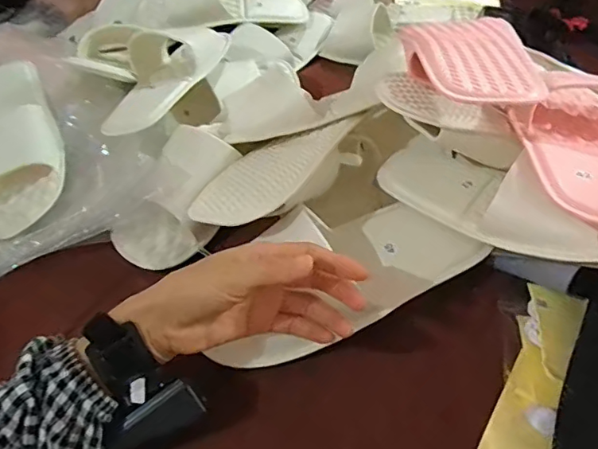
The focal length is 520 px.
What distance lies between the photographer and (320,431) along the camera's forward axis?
1.259ft

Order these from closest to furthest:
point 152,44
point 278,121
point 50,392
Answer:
point 50,392
point 278,121
point 152,44

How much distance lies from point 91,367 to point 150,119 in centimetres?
26.2

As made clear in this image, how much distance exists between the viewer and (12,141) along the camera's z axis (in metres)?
0.546

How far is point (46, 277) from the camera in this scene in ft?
1.606

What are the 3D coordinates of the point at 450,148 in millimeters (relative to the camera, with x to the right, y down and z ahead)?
(153, -77, 535)

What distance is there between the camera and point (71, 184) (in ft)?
1.723

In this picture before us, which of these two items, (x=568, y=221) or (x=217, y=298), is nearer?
(x=217, y=298)

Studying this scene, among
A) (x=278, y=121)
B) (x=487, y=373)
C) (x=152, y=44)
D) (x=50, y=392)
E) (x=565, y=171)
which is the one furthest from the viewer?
(x=152, y=44)

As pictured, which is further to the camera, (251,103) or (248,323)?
(251,103)

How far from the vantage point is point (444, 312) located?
1.515 ft

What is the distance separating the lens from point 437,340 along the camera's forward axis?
44.4 centimetres

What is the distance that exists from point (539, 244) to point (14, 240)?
46.1 centimetres

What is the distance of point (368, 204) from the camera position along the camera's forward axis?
0.543 meters

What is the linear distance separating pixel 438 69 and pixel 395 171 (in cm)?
11.8

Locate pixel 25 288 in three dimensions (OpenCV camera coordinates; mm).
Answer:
(-256, 60, 485)

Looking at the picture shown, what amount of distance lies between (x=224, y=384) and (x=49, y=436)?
0.125 metres

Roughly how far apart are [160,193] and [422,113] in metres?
0.247

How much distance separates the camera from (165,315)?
351mm

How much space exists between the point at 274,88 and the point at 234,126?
53 mm

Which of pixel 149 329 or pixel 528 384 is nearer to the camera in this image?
pixel 149 329

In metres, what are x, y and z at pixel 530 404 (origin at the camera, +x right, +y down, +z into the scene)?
(0.169, 0.131, 0.387)

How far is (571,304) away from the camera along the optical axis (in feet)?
1.388
